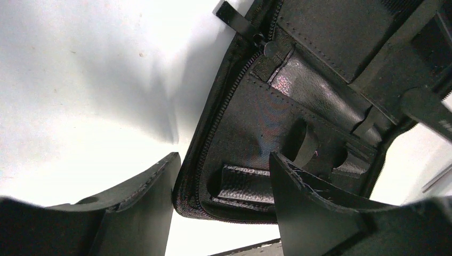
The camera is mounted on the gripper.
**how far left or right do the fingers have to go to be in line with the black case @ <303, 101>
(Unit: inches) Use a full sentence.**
I need to move sideways to line up with the black case @ <303, 101>, and the move is 2.2 in to the right.

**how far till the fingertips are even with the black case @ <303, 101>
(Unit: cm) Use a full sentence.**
The black case @ <303, 101> lies ahead of the gripper tips, along the gripper axis, by 3.8 cm.

